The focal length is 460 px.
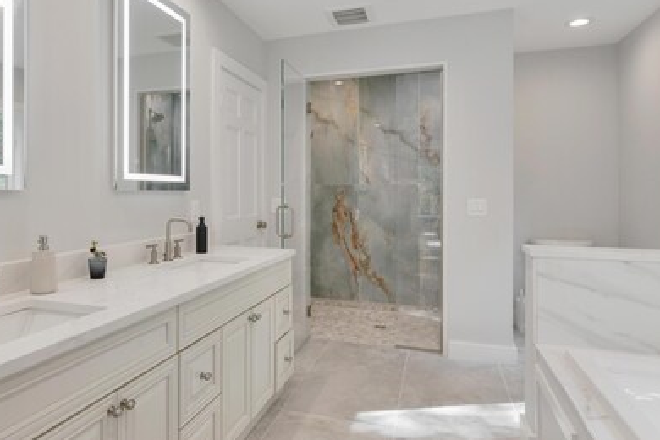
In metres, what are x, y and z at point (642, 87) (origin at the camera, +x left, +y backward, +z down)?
(-2.35, -3.79, -1.03)

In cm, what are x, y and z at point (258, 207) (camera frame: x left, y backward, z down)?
(57, -348, -10)

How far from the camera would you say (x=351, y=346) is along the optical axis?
3.67m

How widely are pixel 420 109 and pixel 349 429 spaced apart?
10.2 feet

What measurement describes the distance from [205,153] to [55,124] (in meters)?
1.13

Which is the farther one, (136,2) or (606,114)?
(606,114)

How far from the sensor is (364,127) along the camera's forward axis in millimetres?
4717

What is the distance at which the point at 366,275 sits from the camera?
4.89 m

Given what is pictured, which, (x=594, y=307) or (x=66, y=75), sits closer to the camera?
(x=66, y=75)

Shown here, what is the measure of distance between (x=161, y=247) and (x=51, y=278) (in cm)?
81

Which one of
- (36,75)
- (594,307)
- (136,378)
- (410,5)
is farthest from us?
(410,5)

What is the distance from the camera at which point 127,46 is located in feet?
6.52

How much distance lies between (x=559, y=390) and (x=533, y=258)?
565 millimetres

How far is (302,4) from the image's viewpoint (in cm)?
308

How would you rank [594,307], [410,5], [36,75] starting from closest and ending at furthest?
[36,75] < [594,307] < [410,5]

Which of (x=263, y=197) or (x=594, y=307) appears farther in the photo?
(x=263, y=197)

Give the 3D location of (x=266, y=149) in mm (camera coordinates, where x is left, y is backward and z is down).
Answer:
(529, -3630, -570)

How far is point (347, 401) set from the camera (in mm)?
2673

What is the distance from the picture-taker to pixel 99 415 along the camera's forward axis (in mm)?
1138

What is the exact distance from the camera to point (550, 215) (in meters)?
4.44

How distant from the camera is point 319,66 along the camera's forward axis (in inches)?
146

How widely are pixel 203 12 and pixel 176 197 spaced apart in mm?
1202

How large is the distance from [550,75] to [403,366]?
9.70ft
